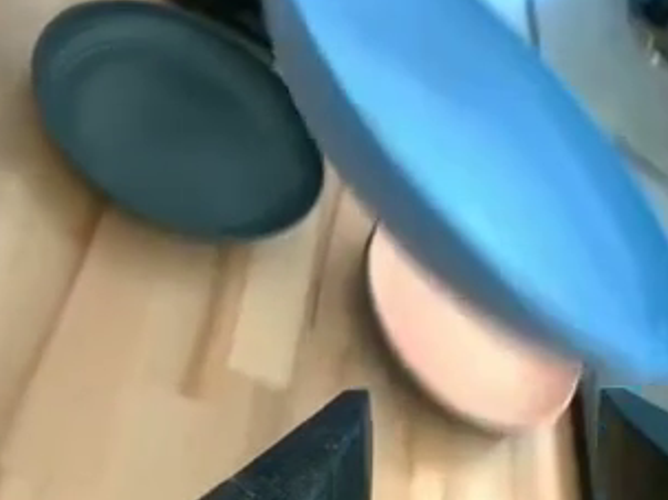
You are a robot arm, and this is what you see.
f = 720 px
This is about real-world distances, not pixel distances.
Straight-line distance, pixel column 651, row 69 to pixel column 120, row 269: 4135 millimetres.
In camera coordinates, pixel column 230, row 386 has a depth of 421 millimetres.
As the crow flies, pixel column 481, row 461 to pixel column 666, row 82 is 4082 millimetres.
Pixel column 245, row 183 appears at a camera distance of 505 millimetres.
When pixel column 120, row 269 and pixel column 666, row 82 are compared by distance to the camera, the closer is pixel column 120, row 269.
